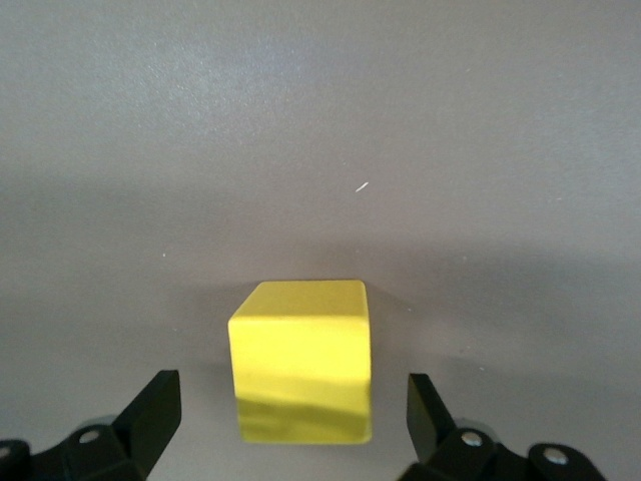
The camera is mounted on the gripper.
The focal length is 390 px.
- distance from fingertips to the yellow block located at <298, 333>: 4.4 cm
